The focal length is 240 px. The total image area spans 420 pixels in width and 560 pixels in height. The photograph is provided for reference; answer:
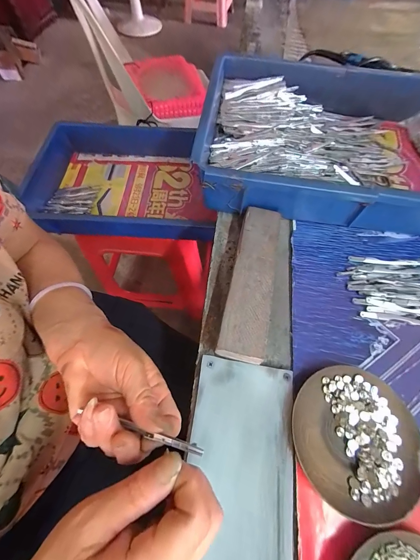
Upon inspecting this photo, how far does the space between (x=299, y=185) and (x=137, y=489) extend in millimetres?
296

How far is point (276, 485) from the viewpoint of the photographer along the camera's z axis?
212 millimetres

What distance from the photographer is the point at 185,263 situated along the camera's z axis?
600mm

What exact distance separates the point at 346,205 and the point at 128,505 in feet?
1.102

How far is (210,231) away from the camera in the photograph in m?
0.463

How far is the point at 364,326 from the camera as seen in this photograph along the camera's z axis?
10.98 inches

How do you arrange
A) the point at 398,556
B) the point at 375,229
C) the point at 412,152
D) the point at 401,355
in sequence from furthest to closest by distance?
the point at 412,152 → the point at 375,229 → the point at 401,355 → the point at 398,556

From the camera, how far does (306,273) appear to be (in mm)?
305

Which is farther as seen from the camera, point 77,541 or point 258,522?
point 258,522

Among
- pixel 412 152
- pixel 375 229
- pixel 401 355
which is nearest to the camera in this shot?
pixel 401 355

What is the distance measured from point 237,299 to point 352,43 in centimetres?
80.7

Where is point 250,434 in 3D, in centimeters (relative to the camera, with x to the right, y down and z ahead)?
(3.8, 14.1, 22.6)

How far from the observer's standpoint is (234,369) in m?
0.249

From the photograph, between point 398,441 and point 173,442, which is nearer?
point 173,442

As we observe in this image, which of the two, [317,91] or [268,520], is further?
[317,91]

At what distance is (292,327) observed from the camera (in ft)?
0.904

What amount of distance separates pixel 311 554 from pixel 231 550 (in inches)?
2.55

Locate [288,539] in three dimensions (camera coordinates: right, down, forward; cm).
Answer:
(6.4, 20.7, 20.0)

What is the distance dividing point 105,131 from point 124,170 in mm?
99

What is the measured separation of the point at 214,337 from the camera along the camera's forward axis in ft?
0.894

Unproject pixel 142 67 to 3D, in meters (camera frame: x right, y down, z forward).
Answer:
(-0.268, -0.857, 0.946)

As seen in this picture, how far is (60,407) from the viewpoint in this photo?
292 mm

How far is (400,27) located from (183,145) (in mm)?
817
